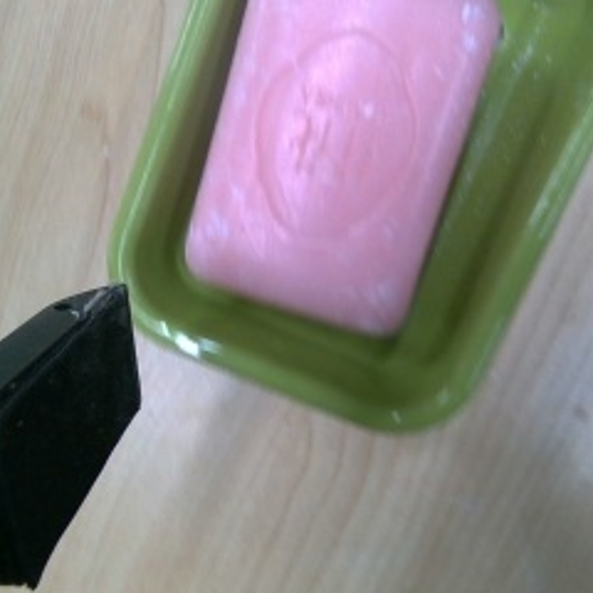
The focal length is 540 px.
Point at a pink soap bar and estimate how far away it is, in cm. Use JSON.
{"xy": [359, 70], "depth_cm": 10.5}
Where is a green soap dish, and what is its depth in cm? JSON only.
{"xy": [394, 381], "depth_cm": 13.0}
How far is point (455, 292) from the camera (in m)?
0.134
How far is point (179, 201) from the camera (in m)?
0.129
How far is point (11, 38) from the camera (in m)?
0.151
